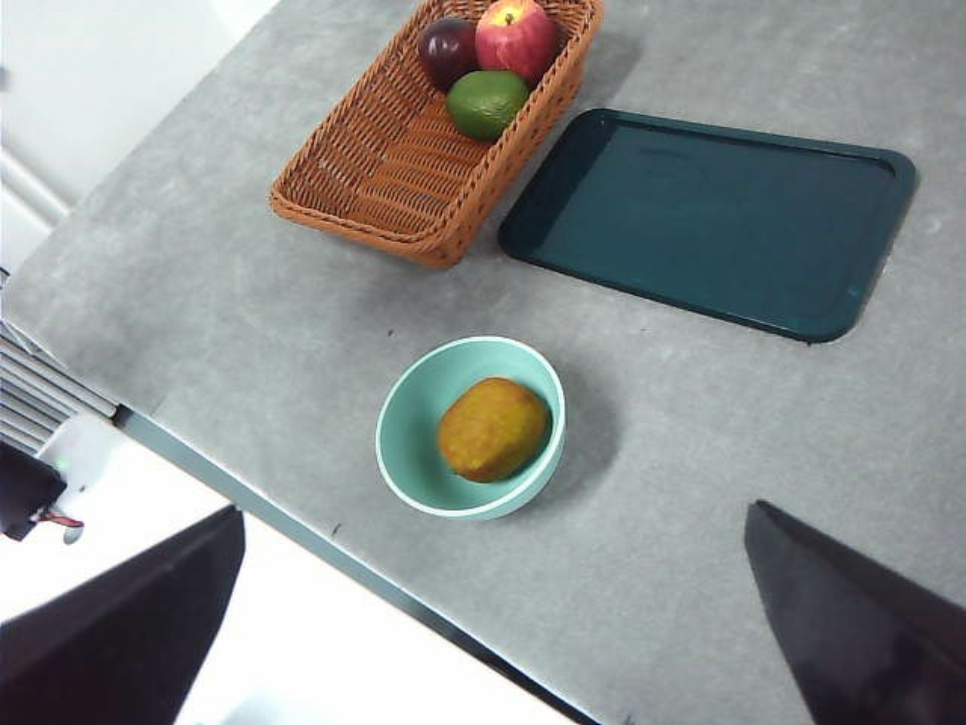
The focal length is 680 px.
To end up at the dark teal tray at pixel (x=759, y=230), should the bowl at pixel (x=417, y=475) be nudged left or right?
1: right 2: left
1
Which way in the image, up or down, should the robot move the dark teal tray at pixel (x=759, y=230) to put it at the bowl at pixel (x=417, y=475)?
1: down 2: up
1
